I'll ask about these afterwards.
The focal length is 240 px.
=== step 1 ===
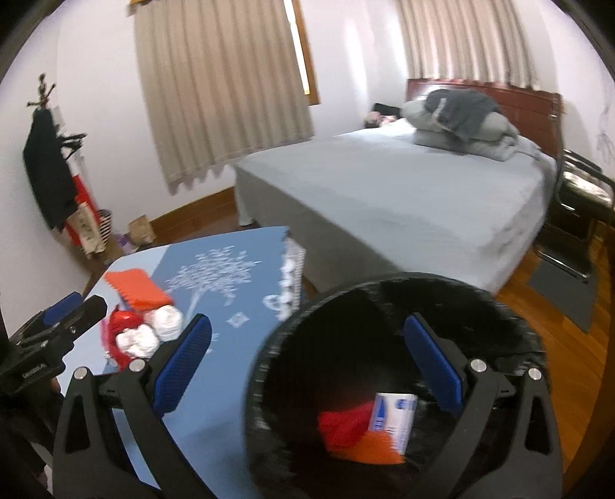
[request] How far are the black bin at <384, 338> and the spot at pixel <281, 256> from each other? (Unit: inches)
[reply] 9.5 in
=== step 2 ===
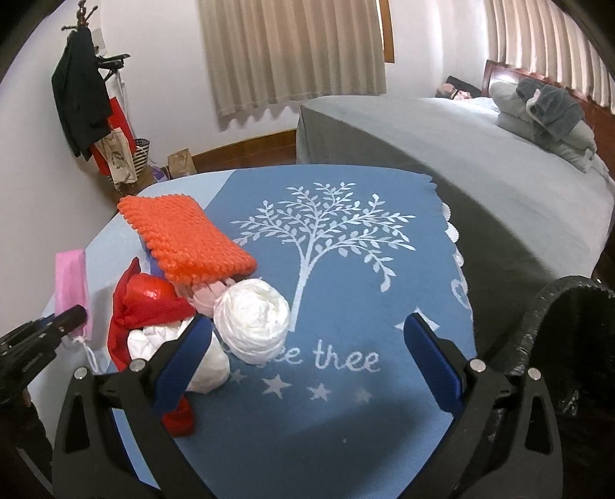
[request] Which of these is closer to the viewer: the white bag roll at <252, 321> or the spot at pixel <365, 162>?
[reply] the white bag roll at <252, 321>
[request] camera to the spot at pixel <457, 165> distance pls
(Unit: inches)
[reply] 18.4 in
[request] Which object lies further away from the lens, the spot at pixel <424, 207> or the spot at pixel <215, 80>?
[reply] the spot at pixel <215, 80>
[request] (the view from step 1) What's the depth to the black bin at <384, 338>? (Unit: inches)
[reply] 12.3 in
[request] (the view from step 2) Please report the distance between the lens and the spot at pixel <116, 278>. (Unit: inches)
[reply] 9.1 in
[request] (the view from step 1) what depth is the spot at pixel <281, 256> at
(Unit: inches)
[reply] 17.6 in
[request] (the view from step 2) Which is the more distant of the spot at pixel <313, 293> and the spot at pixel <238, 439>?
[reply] the spot at pixel <313, 293>
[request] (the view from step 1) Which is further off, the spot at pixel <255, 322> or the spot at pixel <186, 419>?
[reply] the spot at pixel <255, 322>
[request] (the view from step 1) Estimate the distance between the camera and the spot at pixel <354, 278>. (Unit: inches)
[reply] 26.0 in
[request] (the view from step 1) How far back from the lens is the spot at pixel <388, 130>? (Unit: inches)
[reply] 72.9 in
